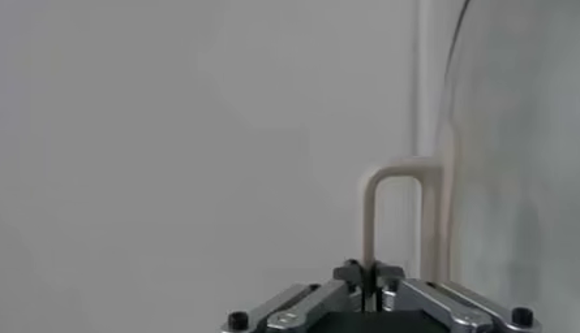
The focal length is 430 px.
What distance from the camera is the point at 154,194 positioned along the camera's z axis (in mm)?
627

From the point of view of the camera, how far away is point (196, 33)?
1.939ft

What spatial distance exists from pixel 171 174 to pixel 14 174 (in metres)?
0.216

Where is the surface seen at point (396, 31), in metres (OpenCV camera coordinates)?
(0.144, -0.181, 0.566)

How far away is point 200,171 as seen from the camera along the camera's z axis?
61.7cm

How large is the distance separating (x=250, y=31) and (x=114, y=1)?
181 millimetres

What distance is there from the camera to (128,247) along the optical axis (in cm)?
64.1

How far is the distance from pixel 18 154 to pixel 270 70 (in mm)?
366

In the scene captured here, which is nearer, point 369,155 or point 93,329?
point 369,155

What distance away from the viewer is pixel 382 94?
1.902 feet

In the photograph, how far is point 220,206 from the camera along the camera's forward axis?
0.621m

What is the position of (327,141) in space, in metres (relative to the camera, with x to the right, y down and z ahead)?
(0.054, -0.035, 0.595)

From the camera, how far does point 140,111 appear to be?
61.2 centimetres

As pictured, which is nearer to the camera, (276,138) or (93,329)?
(276,138)

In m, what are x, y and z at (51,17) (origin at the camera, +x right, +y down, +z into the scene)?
(-0.311, -0.196, 0.605)

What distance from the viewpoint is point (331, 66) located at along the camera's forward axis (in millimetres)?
581

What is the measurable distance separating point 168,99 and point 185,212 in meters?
0.158

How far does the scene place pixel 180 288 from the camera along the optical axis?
2.111 ft

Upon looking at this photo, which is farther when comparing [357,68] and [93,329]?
[93,329]

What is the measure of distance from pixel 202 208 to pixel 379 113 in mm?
282

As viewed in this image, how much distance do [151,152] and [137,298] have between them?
0.216 m
